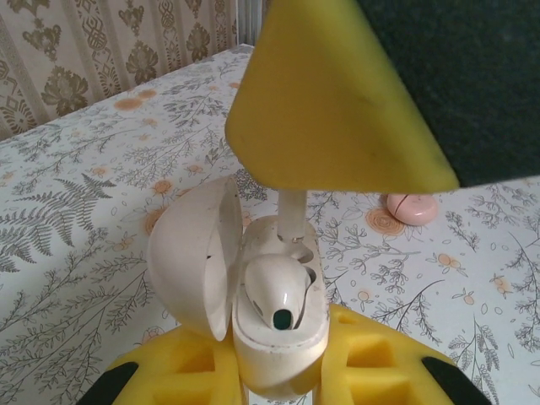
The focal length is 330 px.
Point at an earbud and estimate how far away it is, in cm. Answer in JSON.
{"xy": [278, 282], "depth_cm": 6.4}
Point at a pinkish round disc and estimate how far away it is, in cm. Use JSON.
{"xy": [415, 210], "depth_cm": 32.7}
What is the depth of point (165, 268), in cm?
6.2
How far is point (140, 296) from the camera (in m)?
0.26
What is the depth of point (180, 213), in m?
0.07
